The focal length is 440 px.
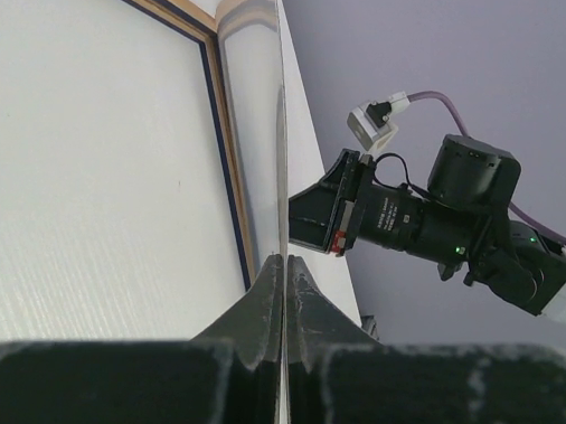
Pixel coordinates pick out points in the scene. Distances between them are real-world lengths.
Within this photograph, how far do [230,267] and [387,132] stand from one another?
19.3 centimetres

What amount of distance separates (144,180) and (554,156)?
0.648 metres

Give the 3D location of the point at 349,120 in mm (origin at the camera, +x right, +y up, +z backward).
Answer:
(67, 92, -440)

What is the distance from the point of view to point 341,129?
0.795 m

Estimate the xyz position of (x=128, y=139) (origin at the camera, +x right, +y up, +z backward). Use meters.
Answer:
(-0.103, 0.048, -0.291)

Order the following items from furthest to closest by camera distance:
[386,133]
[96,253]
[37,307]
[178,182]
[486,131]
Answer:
[486,131]
[386,133]
[178,182]
[96,253]
[37,307]

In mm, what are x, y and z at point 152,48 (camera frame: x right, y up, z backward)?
(-100, 126, -338)

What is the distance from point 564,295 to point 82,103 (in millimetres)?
403

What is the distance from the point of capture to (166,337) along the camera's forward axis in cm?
28.7

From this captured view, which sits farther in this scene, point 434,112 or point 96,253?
point 434,112

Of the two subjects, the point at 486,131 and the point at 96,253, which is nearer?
the point at 96,253

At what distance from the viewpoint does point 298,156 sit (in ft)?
1.970

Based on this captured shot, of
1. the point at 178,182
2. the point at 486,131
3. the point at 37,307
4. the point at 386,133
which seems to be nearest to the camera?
the point at 37,307

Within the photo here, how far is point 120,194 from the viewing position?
10.81 inches

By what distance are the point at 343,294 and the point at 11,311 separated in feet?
1.736

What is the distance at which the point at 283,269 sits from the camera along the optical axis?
131mm

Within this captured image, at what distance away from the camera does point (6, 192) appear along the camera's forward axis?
0.206 meters

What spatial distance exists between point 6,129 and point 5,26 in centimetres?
5.6

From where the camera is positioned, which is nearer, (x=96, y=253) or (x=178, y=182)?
(x=96, y=253)

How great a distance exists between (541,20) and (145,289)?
27.28 inches

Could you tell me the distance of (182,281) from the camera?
31.5 centimetres

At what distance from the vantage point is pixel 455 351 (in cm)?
3.4

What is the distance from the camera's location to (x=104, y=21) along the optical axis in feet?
0.960
